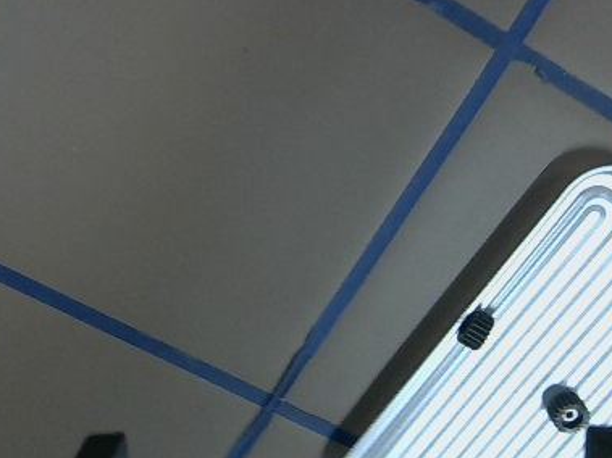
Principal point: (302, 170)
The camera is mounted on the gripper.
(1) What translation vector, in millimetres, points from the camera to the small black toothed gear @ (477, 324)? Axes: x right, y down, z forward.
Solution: (96, 84, 408)
